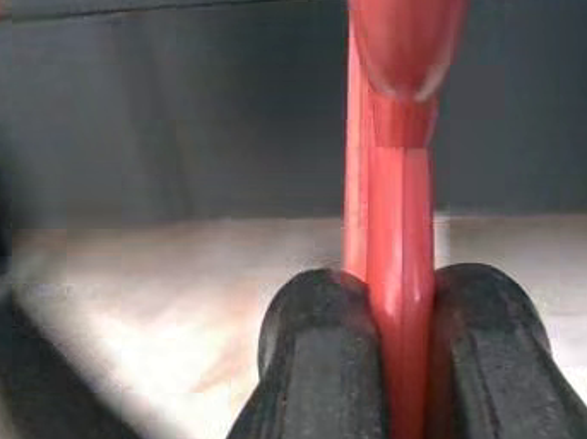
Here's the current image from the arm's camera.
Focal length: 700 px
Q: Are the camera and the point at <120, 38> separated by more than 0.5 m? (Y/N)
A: Y
